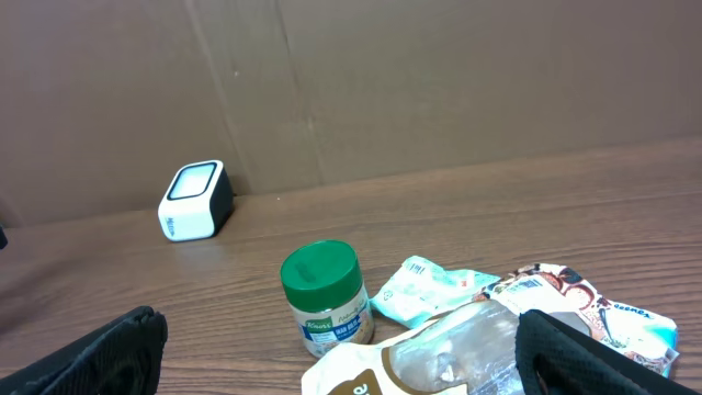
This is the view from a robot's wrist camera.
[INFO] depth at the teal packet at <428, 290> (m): 0.33
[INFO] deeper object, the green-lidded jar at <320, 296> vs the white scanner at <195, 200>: white scanner
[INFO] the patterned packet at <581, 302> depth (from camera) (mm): 237
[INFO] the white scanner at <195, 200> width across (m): 0.12
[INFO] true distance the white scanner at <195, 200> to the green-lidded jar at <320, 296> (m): 0.36
